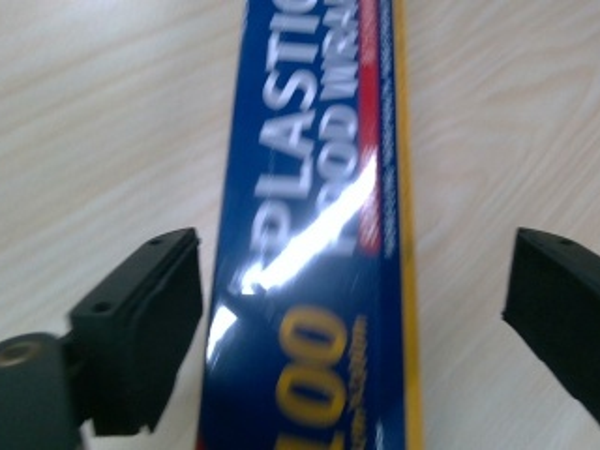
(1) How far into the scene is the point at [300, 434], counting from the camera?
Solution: 11.0 centimeters.
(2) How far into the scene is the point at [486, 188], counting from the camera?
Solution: 17.6 centimeters.
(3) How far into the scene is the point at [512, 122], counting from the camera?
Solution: 18.8 centimeters.
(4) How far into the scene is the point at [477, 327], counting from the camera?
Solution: 15.8 centimeters.
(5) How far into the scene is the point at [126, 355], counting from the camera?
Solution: 6.5 centimeters.
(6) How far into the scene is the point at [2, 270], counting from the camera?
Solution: 14.1 centimeters.
